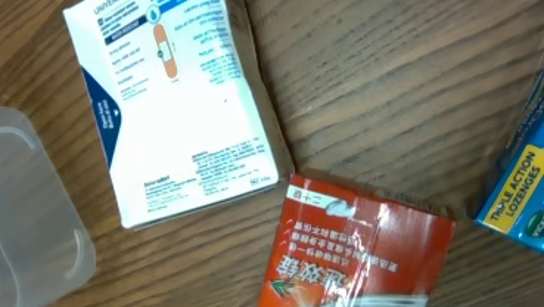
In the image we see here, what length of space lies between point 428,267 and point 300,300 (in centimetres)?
5.7

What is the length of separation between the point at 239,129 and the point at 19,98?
15.9 cm

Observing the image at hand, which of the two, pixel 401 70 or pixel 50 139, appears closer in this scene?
pixel 401 70

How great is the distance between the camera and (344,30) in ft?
0.76

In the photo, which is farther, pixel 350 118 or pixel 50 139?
pixel 50 139

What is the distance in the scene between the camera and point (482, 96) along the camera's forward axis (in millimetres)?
217

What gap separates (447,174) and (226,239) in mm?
114

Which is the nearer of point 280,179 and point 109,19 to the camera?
point 280,179

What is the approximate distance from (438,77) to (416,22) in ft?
0.09

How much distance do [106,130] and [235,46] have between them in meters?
0.07

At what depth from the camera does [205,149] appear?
0.21 m

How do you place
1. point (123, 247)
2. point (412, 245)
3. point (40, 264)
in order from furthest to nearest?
point (123, 247) → point (40, 264) → point (412, 245)

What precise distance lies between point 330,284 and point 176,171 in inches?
3.33

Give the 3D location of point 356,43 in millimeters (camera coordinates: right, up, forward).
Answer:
(39, 51, 231)

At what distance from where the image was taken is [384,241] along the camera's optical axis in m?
0.20

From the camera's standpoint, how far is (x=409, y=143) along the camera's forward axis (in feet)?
0.74

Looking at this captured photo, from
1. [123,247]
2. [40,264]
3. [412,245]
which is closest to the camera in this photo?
[412,245]

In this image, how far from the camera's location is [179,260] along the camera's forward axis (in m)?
0.26

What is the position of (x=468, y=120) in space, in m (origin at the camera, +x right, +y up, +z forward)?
(0.087, 0.014, 0.219)

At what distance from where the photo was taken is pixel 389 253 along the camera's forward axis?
0.647 feet

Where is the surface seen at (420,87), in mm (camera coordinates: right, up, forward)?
(68, 29, 224)

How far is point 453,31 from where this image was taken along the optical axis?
220 mm

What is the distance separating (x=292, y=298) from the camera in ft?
0.69
